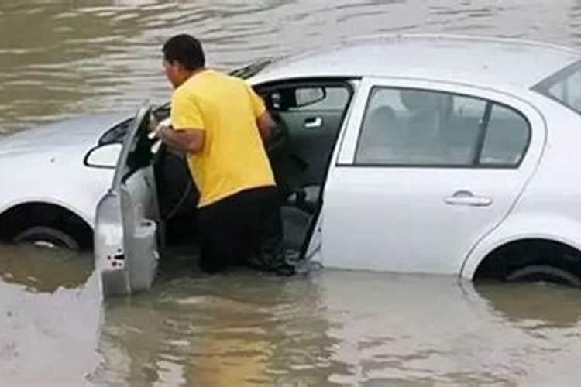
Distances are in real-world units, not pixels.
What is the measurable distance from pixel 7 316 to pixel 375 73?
258cm

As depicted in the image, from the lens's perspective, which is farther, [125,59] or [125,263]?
[125,59]

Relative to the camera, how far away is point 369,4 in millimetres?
37462

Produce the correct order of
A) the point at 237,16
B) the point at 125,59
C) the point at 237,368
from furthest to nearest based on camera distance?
the point at 237,16
the point at 125,59
the point at 237,368

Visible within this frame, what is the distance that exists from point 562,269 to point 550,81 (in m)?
1.18

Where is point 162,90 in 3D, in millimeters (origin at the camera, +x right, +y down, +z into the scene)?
(-1331, -1066, 26220)

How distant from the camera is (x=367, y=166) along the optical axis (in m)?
14.3

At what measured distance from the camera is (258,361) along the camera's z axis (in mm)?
13436

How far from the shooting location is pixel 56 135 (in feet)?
53.4

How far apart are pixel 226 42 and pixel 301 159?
52.8ft

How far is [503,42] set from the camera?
1594 centimetres

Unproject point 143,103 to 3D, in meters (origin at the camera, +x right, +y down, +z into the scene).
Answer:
(-1.46, -0.89, 25.04)

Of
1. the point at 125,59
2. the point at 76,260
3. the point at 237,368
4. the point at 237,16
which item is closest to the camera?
the point at 237,368

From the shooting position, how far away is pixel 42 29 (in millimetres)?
34428

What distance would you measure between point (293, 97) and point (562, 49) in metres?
1.71

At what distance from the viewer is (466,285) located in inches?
564

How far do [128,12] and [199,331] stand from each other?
22.9 m

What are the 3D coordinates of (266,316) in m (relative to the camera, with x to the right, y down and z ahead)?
(-0.14, 0.71, 14.57)

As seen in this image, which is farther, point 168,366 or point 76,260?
point 76,260

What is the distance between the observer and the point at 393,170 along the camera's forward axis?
14221mm

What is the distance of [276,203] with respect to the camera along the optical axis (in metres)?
14.7

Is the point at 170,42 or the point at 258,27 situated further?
the point at 258,27

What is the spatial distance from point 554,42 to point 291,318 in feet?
54.7
